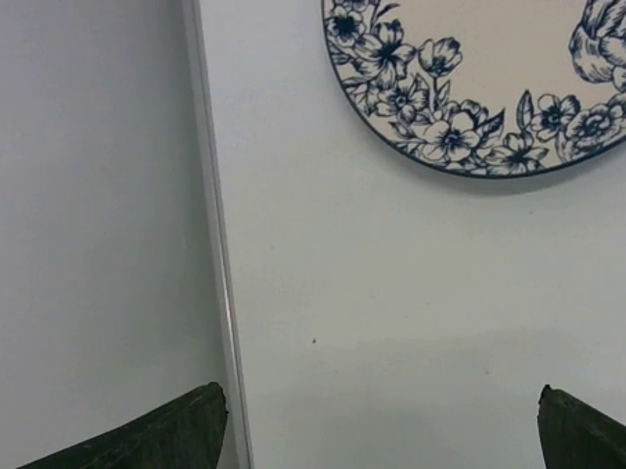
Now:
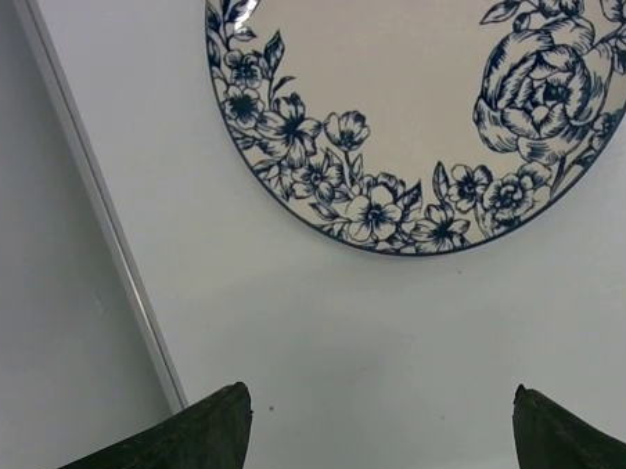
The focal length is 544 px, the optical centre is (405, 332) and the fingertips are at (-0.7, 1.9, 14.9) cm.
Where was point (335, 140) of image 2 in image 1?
[427, 66]
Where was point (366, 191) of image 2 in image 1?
[447, 117]
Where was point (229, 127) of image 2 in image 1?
[328, 43]
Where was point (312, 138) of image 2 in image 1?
[405, 63]
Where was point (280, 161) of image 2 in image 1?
[370, 80]
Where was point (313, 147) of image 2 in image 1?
[404, 72]
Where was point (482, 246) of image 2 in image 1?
[557, 172]
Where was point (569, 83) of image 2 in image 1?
out of view
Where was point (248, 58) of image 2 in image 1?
out of view
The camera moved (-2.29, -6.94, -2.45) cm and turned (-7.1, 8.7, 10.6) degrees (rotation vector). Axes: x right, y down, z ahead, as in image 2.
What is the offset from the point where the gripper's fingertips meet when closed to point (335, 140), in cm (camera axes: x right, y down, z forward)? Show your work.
Match in image 1: (427, 66)
Lens distortion: small
Without the rotation = (427, 66) rotated by (7.1, -8.7, -10.6) degrees = (283, -19)
Shift in y = -19 - 140 = -159 px
Pixels from centre = -19 - 332 = -351 px
Depth = (focal length * move down - pixels from centre * move ahead) / shift = (544 * (-6.94) - (-351) * (-2.45)) / (-159) = (-3775.36 - 859.95) / (-159) = -4635.31 / (-159) = 29.2 cm
Right of the camera = (x - centre x) * depth / focal length = (335 - 405) * 29.2 / 544 = -3.8 cm
Down from the camera = (y - centre y) * depth / focal length = (140 - 332) * 29.2 / 544 = -10.3 cm
From the fingertips = (right, down, depth) - fingertips = (-3.8, -10.3, 29.2) - (-0.7, 1.9, 14.9) = (-3.1, -12.2, 14.3) cm
Between the fingers? no
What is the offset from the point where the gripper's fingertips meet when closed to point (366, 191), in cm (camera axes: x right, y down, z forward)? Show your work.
Match in image 1: (447, 117)
Lens distortion: small
Without the rotation = (447, 117) rotated by (7.1, -8.7, -10.6) degrees = (315, 37)
Shift in y = 37 - 191 = -154 px
Pixels from centre = 37 - 332 = -295 px
Depth = (focal length * move down - pixels from centre * move ahead) / shift = (544 * (-6.94) - (-295) * (-2.45)) / (-154) = (-3775.36 - 722.75) / (-154) = -4498.11 / (-154) = 29.2 cm
Right of the camera = (x - centre x) * depth / focal length = (366 - 405) * 29.2 / 544 = -2.1 cm
Down from the camera = (y - centre y) * depth / focal length = (191 - 332) * 29.2 / 544 = -7.6 cm
From the fingertips = (right, down, depth) - fingertips = (-2.1, -7.6, 29.2) - (-0.7, 1.9, 14.9) = (-1.4, -9.5, 14.3) cm
Between the fingers? no
